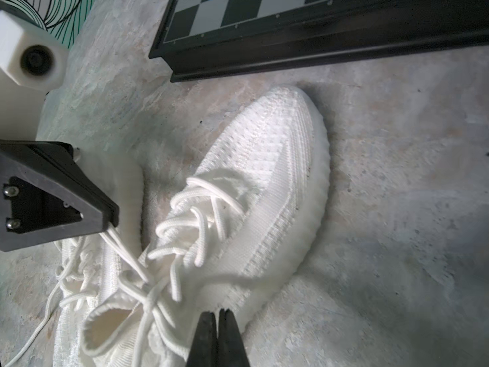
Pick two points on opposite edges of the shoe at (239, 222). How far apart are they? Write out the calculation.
Real size: about 18.4 cm
Edge pixels: (91, 356), (328, 143)
Size in pixels = sqrt((328 - 91)^2 + (356 - 143)^2) = 319 px
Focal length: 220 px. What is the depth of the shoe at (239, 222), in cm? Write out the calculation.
Depth = focal length * real size / size in pixels = 220 * 18.4 / 319 = 12.7 cm
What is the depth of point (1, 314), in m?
0.349
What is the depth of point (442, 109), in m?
0.129
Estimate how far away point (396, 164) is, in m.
0.134
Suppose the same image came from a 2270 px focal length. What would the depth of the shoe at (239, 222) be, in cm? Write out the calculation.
Depth = focal length * real size / size in pixels = 2270 * 18.4 / 319 = 130.9 cm
